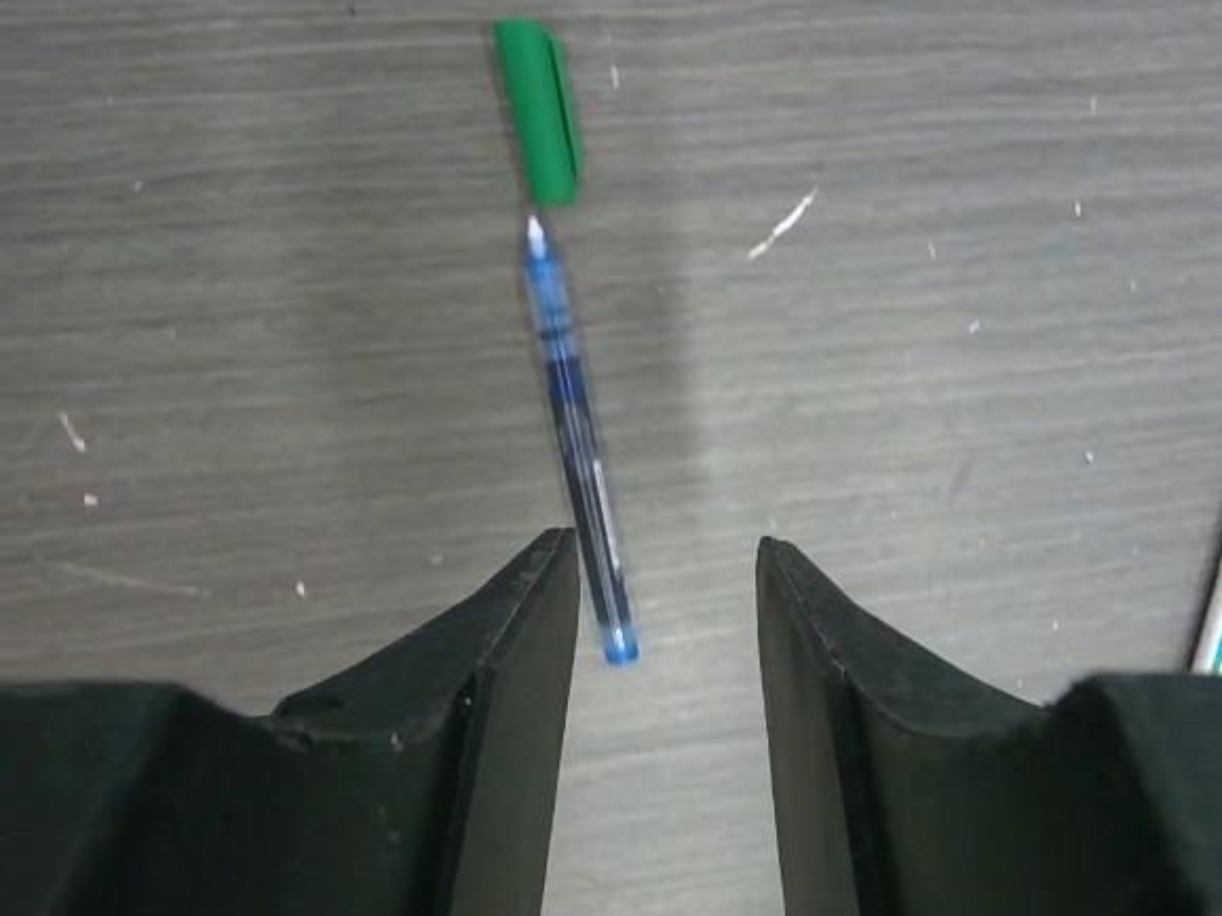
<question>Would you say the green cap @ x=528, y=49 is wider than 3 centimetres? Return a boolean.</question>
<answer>False</answer>
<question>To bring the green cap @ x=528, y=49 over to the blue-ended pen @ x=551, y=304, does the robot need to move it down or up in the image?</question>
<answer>Down.</answer>
